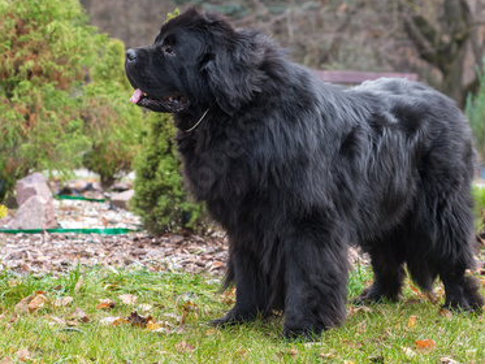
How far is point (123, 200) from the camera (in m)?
6.941
